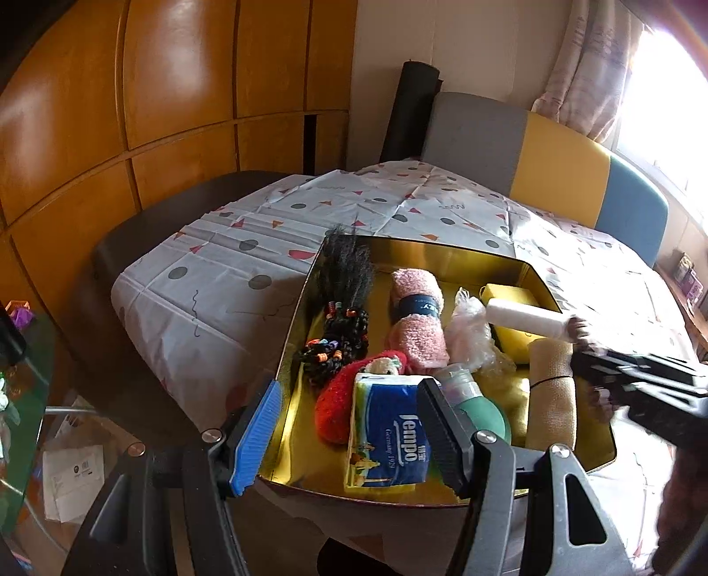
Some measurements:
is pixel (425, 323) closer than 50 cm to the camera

Yes

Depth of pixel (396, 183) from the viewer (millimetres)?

Roughly 644 mm

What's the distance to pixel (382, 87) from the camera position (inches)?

Roughly 41 in

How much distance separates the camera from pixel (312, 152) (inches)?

Roughly 43 in

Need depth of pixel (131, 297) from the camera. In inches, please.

Roughly 12 in

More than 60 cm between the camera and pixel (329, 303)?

No

